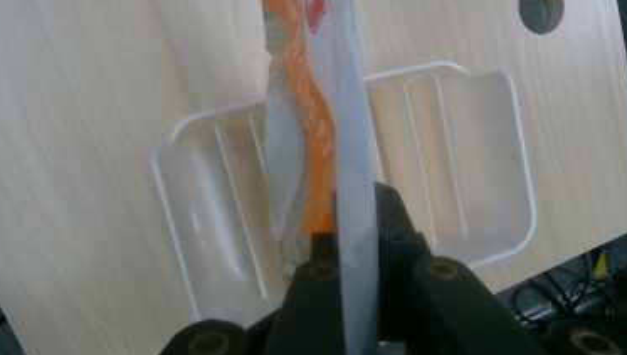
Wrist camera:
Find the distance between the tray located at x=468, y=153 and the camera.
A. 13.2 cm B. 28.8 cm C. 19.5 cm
B.
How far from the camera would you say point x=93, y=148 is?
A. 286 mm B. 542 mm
A.
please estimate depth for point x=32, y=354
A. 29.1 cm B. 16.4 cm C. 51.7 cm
A.
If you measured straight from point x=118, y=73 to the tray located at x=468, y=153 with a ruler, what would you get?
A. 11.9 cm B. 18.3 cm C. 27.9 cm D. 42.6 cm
C.
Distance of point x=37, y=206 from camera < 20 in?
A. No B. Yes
B.
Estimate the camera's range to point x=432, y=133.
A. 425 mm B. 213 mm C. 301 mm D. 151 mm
C.
